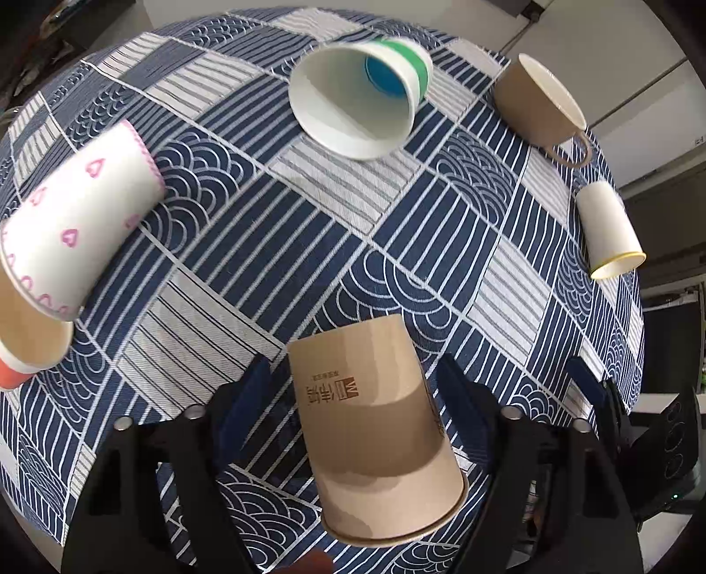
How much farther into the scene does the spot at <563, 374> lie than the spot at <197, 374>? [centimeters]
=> 6.0
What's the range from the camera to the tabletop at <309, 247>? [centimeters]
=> 14.4
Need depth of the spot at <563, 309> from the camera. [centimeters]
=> 18.9
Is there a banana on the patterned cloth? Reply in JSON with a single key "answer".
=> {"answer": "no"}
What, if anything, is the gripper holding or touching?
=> The gripper's fingers are on either side of a brown paper cup, but they don't appear to be touching it.
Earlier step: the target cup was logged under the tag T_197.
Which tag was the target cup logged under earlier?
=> It was logged under the tag T_197.
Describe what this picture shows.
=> A wrist-level view of a black gripper over a table with a navy and white patterned cloth, with several paper cups and a brown mug on it.
